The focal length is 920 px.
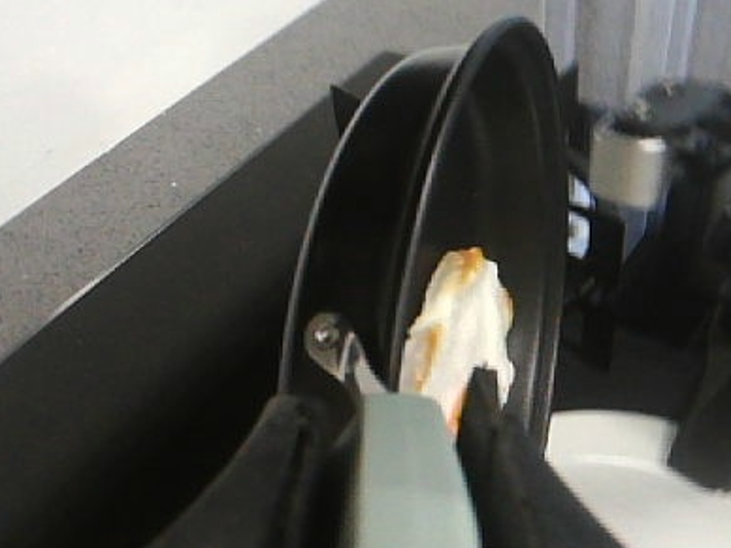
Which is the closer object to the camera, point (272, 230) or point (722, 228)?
point (722, 228)

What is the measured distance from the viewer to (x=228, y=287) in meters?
0.55

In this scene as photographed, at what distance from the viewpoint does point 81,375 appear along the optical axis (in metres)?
0.51

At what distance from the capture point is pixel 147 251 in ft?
1.94

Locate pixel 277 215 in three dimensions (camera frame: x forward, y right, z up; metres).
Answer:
(0.601, -0.057, 0.038)

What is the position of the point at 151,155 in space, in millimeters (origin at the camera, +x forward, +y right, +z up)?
(672, -154, 86)

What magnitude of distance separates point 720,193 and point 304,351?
0.688 ft

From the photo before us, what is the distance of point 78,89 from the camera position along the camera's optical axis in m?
0.61

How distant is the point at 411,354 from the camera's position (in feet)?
0.70

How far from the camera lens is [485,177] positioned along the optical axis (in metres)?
0.26

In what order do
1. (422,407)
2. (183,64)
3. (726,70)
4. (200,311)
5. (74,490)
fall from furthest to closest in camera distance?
(726,70) > (183,64) > (200,311) > (74,490) > (422,407)

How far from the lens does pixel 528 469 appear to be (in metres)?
0.10

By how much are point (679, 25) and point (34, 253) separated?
603 mm

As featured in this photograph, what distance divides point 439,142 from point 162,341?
0.39m

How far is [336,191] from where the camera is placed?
0.552ft

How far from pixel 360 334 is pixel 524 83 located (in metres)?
0.12

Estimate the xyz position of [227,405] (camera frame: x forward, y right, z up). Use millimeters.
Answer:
(482, -71, -68)

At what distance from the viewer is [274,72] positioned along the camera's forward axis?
741 millimetres

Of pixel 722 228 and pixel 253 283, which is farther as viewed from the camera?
pixel 253 283

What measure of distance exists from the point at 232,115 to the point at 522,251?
1.504ft

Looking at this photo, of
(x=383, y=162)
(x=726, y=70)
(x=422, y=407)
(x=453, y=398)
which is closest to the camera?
(x=422, y=407)

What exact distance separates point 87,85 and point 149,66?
0.171 feet

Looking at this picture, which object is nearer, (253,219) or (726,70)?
(253,219)
